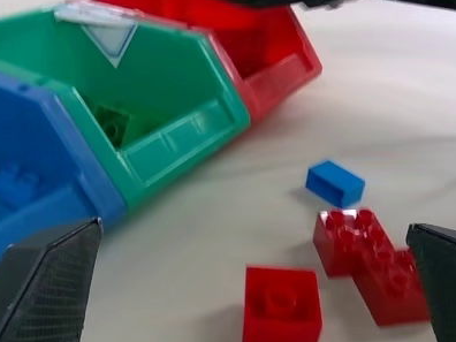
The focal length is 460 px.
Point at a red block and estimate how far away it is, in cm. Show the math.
Position in the image: (283, 321)
Opposite edges: (244, 307), (320, 312)
Apparent size = √((320 - 244)² + (312 - 307)²) = 76 px
Real size ≈ 3.2 cm
Depth = focal length · real size / apparent size = 460 · 3.2 / 76 = 19.4 cm
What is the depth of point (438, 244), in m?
0.092
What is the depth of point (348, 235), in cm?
23.1
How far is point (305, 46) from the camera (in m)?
0.389
